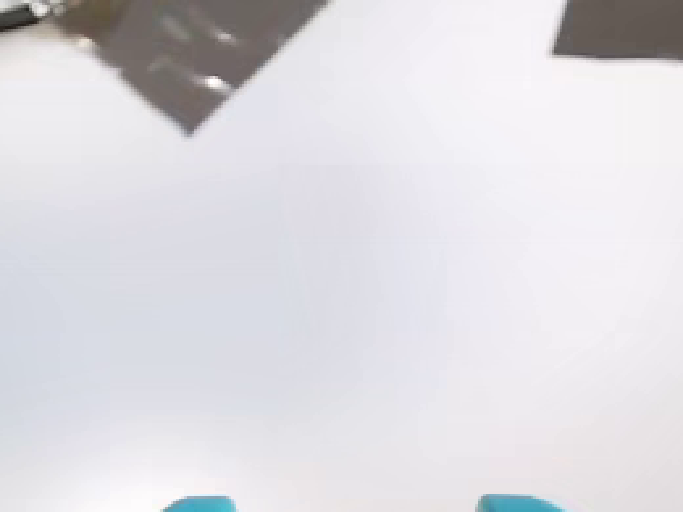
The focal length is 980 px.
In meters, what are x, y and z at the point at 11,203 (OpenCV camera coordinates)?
(-0.054, -0.009, 0.158)

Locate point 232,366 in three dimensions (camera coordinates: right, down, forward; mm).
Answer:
(-21, 21, 184)

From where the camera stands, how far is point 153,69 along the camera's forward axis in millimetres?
149

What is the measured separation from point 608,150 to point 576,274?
0.081 ft

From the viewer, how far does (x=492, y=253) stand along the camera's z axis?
0.179 metres

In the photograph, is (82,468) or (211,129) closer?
(211,129)

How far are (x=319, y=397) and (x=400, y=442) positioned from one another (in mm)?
22

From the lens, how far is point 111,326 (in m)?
0.174

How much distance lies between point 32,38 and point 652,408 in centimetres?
14.0

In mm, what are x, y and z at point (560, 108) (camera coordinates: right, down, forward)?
(35, -23, 165)

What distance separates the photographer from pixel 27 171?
6.11 inches

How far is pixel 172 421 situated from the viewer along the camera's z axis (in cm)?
19.0

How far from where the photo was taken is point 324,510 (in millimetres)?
211

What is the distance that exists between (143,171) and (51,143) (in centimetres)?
1.5

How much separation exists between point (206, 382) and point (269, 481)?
3.2 cm

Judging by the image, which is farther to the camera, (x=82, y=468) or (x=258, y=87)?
(x=82, y=468)

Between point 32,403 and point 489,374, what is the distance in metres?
0.089

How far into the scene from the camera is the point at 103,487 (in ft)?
0.647

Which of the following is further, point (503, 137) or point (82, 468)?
point (82, 468)

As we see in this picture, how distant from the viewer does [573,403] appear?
0.665ft

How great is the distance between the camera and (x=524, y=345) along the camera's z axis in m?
0.192
